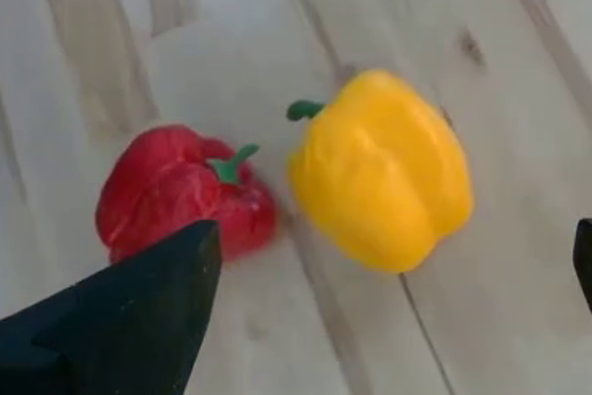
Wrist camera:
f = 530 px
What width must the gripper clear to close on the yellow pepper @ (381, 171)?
I'd estimate 0.070 m.
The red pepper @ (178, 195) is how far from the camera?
Looks like 0.220 m.
